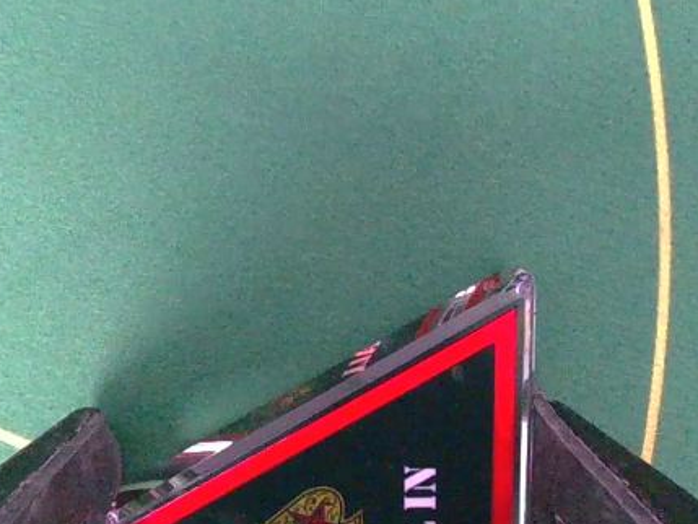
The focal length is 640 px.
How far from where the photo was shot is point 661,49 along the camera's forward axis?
0.092m

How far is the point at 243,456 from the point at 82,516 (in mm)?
22

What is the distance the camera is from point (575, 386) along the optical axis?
0.326 ft

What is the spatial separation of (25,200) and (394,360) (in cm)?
5.8

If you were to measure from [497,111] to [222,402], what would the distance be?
59mm

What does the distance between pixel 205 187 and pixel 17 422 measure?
4.6cm

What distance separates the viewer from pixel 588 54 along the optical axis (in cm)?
9.1

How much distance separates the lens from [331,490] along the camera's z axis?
0.090 meters

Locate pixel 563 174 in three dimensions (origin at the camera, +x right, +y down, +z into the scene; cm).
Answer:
(3.1, -1.3, 9.4)

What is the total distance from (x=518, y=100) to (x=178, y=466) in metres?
0.072

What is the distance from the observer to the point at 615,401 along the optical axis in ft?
0.329

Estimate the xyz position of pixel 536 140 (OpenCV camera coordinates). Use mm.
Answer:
(27, -18, 93)

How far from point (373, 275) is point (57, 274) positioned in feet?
0.153

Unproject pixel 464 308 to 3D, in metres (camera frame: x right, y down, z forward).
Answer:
(0.016, 0.006, 0.089)

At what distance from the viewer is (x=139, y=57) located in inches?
3.43

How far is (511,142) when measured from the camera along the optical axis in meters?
0.092

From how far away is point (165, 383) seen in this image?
95mm

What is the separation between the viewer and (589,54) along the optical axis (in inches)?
3.58
